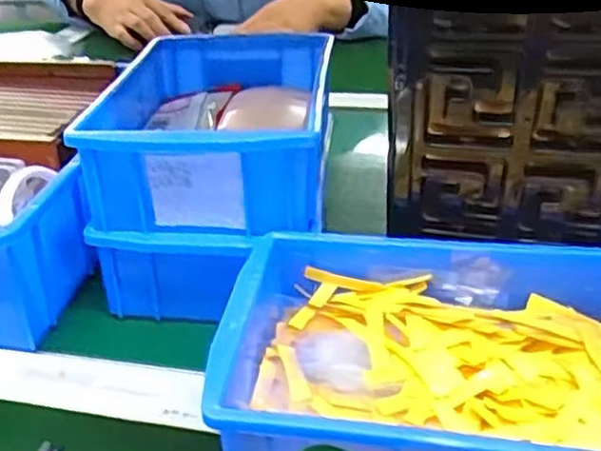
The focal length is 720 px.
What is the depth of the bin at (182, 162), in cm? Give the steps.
Endpoints: (63, 132), (327, 130)
Real size ≈ 16.4 cm
Size in the image = √((327 − 63)² + (132 − 130)²) = 264 px
Depth = focal length × real size / size in the image = 720 × 16.4 / 264 = 44.7 cm
